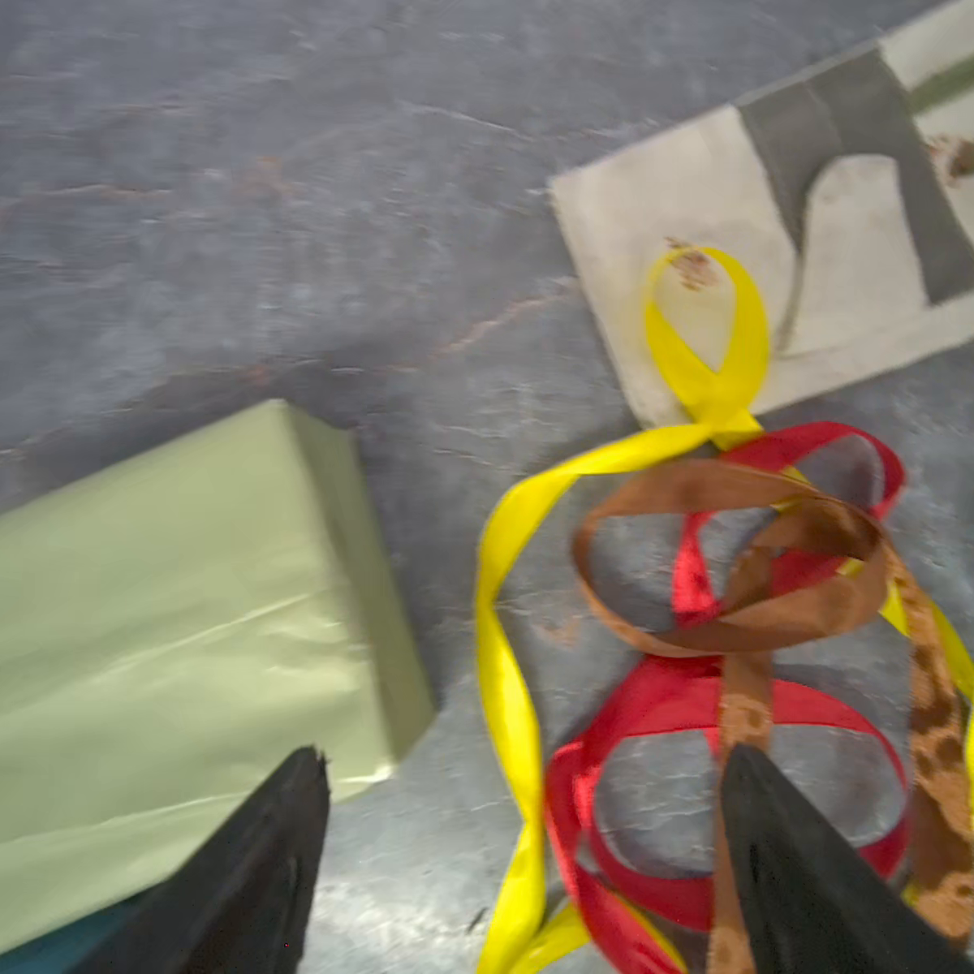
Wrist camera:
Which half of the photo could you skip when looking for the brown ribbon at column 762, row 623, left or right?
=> left
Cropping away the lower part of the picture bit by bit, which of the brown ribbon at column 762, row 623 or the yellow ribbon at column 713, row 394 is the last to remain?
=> the yellow ribbon
